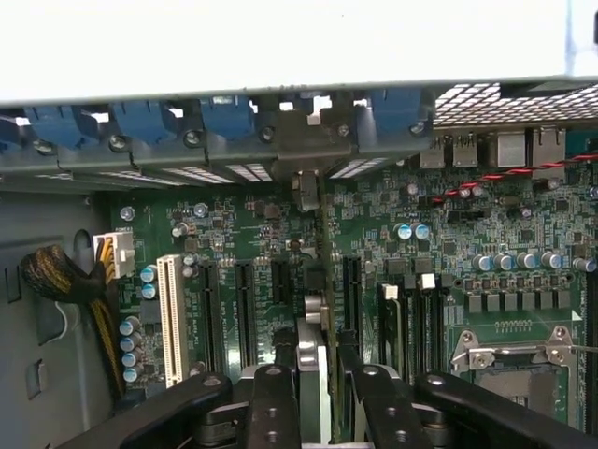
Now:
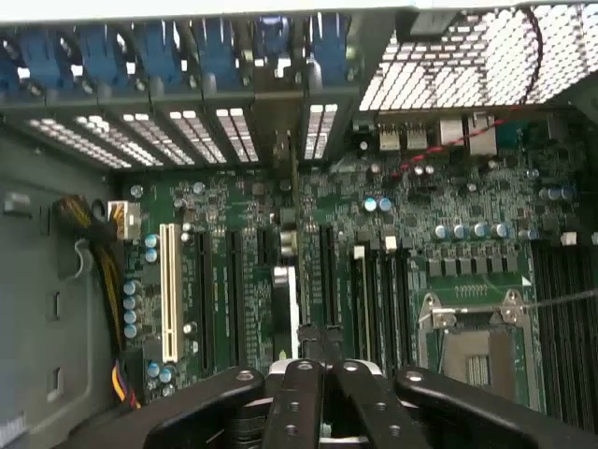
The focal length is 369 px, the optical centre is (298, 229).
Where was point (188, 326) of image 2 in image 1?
[194, 366]
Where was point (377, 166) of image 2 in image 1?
[414, 186]
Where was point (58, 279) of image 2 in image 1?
[38, 345]
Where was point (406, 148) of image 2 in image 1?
[452, 164]
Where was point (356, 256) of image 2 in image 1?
[388, 297]
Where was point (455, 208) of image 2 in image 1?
[502, 232]
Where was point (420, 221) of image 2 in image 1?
[461, 248]
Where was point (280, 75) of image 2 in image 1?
[316, 122]
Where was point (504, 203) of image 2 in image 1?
[559, 227]
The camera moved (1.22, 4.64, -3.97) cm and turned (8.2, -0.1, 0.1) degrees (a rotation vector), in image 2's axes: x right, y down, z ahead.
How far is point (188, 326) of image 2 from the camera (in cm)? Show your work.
In image 1: (194, 366)
Lens distortion: small
Without the rotation = (194, 366) rotated by (-8.2, 0.1, -0.1) degrees = (188, 430)
Parallax in y = 430 − 326 = 104 px
Pixels from centre = 430 − 229 = 201 px
Depth = (focal length × move down − pixels from centre × move ahead) / parallax = (369 × 4.64 − 201 × (-3.97)) / 104 = (1712.16 − (-797.97)) / 104 = 2510.13 / 104 = 24.1 cm
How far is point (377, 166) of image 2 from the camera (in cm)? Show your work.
In image 1: (414, 186)
Lens distortion: small
Without the rotation = (414, 186) rotated by (-8.2, 0.1, -0.1) degrees = (414, 239)
Parallax in y = 239 − 166 = 73 px
Pixels from centre = 239 − 229 = 10 px
Depth = (focal length × move down − pixels from centre × move ahead) / parallax = (369 × 4.64 − 10 × (-3.97)) / 73 = (1712.16 − (-39.7)) / 73 = 1751.86 / 73 = 24.0 cm
